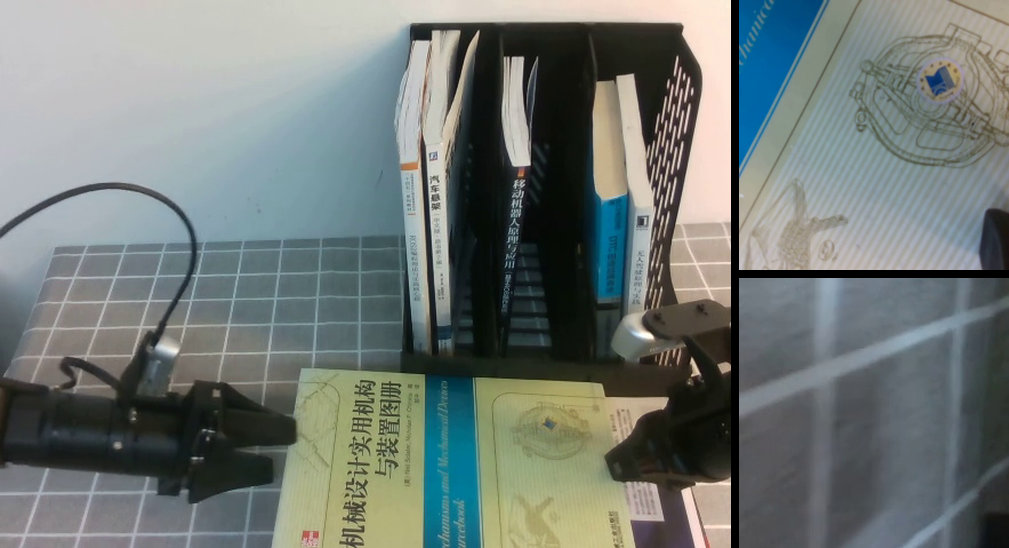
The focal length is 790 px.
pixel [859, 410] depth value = 12.7 cm
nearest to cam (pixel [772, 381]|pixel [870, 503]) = Pixel [772, 381]
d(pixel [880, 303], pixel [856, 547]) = 4.1 cm
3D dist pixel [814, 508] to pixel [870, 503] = 1.7 cm
